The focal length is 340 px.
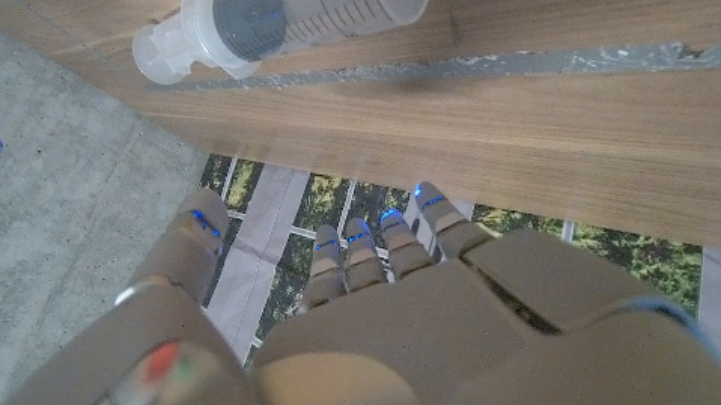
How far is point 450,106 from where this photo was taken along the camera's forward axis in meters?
0.284

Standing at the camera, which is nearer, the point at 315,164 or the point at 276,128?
the point at 276,128

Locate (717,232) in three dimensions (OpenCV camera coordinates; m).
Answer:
(0.320, 0.025, 0.309)

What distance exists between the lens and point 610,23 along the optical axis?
0.170m

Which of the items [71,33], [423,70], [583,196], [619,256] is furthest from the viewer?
[71,33]

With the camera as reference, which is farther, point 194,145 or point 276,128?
point 194,145

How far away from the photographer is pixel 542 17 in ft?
0.593

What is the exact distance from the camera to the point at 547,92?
0.230 metres

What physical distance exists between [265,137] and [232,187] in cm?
27.9

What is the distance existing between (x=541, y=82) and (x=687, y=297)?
28.2cm

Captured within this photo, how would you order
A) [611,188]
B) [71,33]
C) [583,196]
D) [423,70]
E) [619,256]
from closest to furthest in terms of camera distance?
[423,70] → [611,188] → [583,196] → [619,256] → [71,33]

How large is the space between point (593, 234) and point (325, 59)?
35.0 cm

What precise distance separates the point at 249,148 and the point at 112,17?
0.316 metres

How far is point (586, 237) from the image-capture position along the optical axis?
398 millimetres

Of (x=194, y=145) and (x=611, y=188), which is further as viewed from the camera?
(x=194, y=145)

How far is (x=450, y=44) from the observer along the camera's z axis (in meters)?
0.222

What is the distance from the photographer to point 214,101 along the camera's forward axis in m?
0.490

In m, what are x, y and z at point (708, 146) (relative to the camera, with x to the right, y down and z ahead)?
(0.221, -0.033, 0.220)

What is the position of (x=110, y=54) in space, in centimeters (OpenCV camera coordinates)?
(-35.7, -19.4, 47.7)

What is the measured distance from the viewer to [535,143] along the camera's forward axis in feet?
0.946

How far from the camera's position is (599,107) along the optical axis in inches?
8.82

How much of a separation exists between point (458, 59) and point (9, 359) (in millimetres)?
919

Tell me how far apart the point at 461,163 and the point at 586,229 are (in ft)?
0.559
